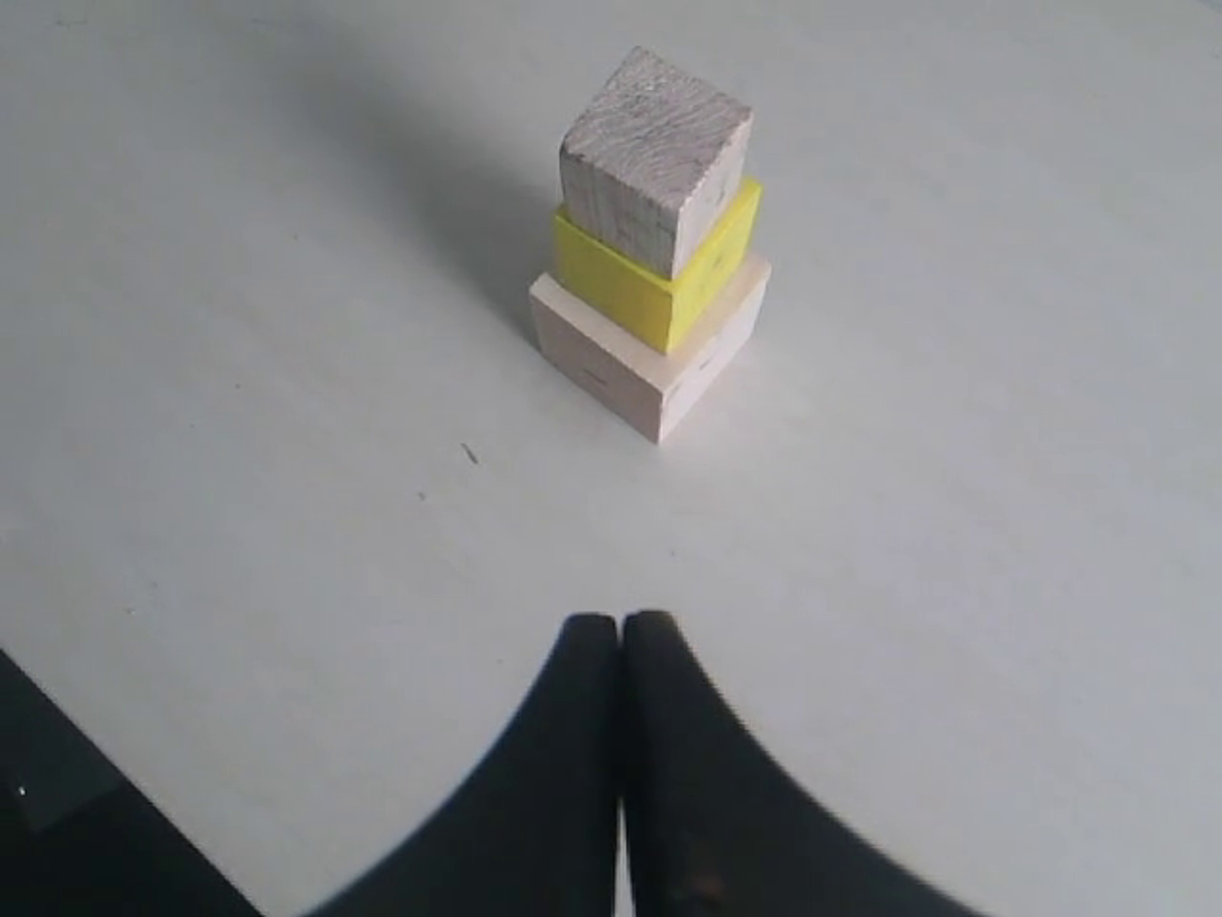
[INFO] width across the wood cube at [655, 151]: 6.4 cm
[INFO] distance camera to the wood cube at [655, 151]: 32.0 cm
